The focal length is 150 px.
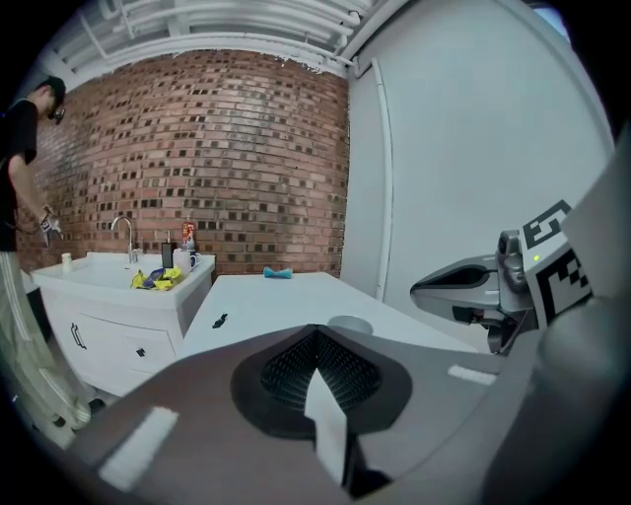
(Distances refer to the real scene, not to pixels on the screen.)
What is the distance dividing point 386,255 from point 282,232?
606mm

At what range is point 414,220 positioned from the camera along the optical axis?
1.888 feet

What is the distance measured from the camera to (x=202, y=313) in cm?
33.3

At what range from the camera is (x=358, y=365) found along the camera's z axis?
6.1 centimetres

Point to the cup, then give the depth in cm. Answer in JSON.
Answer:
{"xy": [349, 324], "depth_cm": 24.4}

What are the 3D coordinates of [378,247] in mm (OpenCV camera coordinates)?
(335, -25, 763)

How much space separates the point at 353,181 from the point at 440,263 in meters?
0.751

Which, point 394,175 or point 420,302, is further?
point 394,175

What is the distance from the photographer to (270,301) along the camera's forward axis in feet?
1.533

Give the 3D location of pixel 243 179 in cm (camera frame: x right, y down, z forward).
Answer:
(-41.7, -41.9, 75.7)

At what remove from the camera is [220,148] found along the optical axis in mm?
674

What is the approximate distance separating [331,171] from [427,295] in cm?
102.8

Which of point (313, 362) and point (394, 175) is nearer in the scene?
point (313, 362)

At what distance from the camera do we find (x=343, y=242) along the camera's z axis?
1073 mm

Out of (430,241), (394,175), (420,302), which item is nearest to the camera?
(420,302)

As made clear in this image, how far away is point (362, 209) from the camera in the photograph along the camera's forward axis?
2.897 ft

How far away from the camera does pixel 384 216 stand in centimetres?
69.3

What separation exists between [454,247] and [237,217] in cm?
102.6
